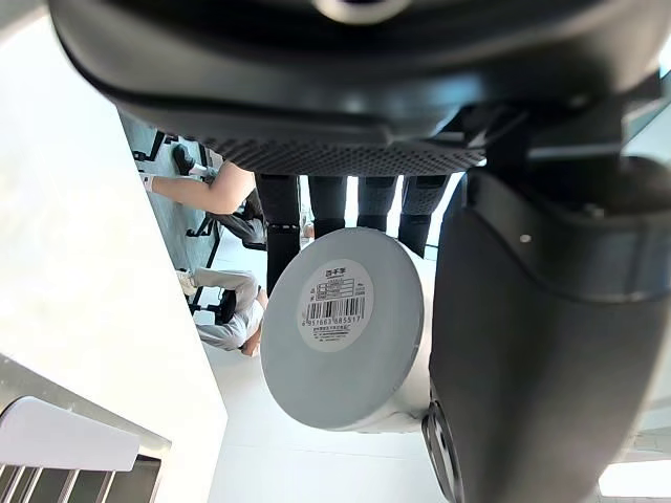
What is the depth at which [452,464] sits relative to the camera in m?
0.070

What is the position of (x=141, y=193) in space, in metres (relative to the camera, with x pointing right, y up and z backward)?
(-0.163, 0.058, -0.245)

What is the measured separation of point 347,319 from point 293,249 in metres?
0.048

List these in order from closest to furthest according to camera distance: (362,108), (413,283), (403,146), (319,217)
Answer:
1. (362,108)
2. (403,146)
3. (413,283)
4. (319,217)

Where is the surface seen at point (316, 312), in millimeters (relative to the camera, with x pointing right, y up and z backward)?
(-12, -16, -110)

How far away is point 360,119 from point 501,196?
0.082 ft

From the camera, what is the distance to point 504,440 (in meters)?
0.054

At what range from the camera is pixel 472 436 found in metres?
0.060

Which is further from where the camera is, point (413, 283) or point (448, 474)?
point (413, 283)

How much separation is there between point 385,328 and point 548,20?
0.251 ft

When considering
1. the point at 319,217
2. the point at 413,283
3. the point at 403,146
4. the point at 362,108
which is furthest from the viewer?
the point at 319,217

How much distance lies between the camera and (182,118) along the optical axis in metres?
0.052

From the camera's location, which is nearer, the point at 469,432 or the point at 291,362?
the point at 469,432

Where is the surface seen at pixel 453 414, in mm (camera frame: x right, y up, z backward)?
(21, -31, -65)

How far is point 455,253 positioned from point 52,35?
188 millimetres

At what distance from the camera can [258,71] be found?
0.042m

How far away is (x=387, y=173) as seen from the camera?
0.293 ft

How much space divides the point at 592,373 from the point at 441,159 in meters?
0.054

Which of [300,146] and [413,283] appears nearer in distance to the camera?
[300,146]

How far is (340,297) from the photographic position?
0.107 meters

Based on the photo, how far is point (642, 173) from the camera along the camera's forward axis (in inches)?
1.61

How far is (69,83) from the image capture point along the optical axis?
0.143m

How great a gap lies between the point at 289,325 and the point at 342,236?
3.8 cm
